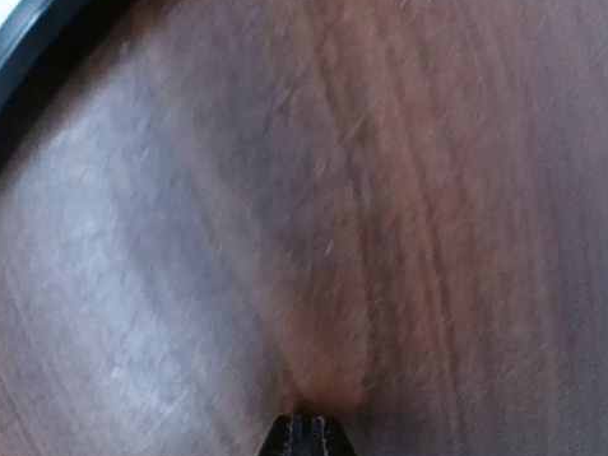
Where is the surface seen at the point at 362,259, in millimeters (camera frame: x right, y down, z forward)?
(13, 7, 93)

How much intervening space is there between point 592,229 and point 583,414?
0.174 ft

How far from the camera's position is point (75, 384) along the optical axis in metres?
0.098

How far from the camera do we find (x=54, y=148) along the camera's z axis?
9.1 centimetres

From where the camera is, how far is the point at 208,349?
3.78 inches

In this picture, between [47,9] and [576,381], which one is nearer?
[47,9]

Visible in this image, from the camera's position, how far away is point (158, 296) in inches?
3.73

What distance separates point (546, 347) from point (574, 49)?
75 millimetres

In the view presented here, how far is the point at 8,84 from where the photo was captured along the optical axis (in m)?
0.075

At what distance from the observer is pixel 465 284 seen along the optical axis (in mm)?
93

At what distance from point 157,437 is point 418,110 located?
10.2 cm

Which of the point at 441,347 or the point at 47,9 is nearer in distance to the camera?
the point at 47,9

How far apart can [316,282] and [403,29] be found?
2.32 inches

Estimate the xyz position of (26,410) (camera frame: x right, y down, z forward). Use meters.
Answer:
(-0.080, 0.054, 0.100)

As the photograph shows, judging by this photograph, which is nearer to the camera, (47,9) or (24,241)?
(47,9)

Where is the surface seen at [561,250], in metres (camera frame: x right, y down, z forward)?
(0.062, 0.006, 0.092)

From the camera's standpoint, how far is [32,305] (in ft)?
0.315

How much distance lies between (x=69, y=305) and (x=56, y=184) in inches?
1.18

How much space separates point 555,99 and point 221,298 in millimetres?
91

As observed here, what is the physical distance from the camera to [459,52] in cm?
8.7

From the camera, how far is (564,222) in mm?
91
